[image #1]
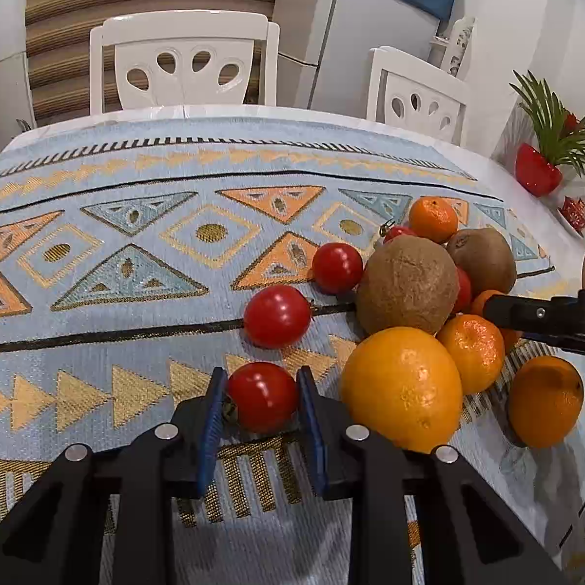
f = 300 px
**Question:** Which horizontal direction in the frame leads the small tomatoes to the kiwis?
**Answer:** Right.

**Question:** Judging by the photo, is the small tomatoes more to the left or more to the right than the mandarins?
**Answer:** Left.

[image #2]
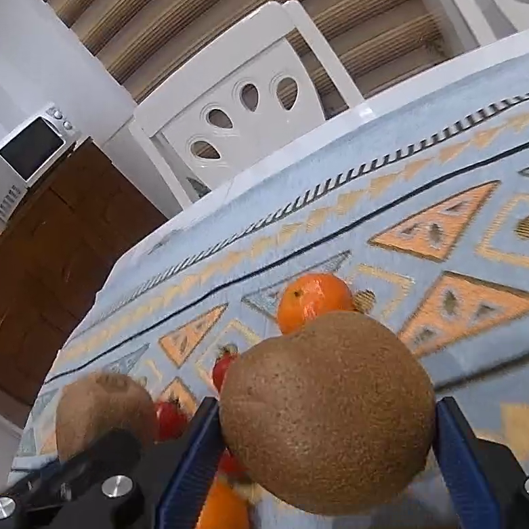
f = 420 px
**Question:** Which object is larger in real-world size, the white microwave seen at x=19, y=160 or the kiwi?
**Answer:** The white microwave.

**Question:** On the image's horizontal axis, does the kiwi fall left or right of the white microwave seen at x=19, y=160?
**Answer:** Right.

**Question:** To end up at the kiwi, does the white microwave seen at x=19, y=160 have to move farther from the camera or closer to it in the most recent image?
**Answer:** Closer.

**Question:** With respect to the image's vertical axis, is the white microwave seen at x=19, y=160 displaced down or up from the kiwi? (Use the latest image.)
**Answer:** Up.

